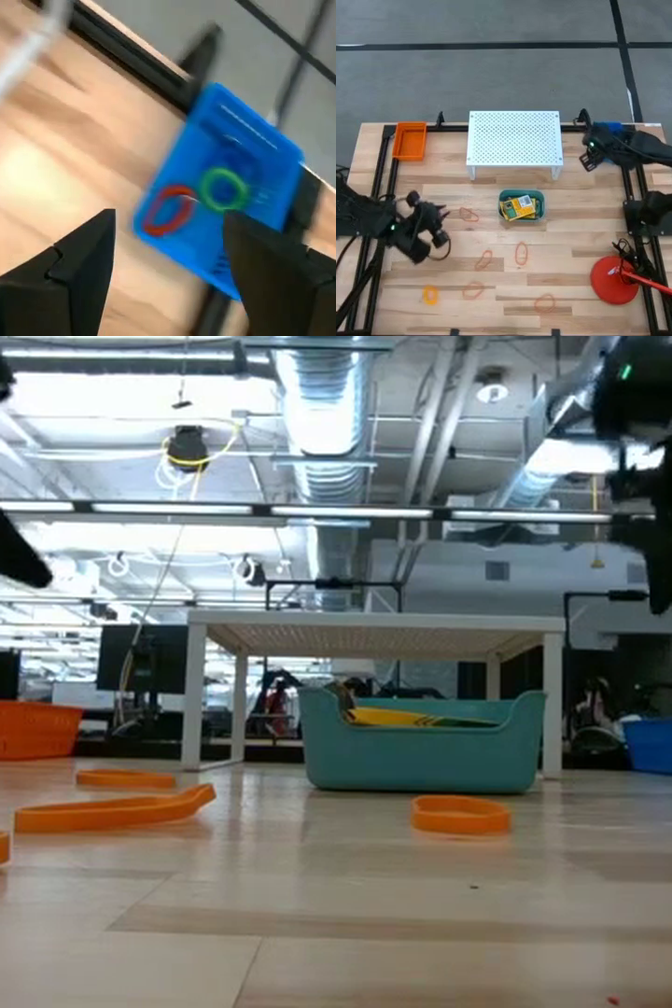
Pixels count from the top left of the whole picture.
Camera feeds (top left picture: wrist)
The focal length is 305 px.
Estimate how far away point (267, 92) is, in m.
1.56
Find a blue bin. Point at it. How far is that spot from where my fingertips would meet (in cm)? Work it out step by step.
Where the fingertips would meet: at (171, 222), depth: about 10.9 cm
Blue bin: at (220, 191), depth: about 30.5 cm
Forward = object depth - fingertip depth = 30.5 - 10.9 = 19.6 cm
Right of the fingertips: about 6.9 cm
Down from the fingertips: about 0.2 cm
Straight-line distance = sqrt(forward^2 + right^2 + down^2) = sqrt(19.6^2 + 6.9^2 + 0.2^2) = 20.8 cm
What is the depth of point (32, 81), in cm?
27.2
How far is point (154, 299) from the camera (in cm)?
26.9
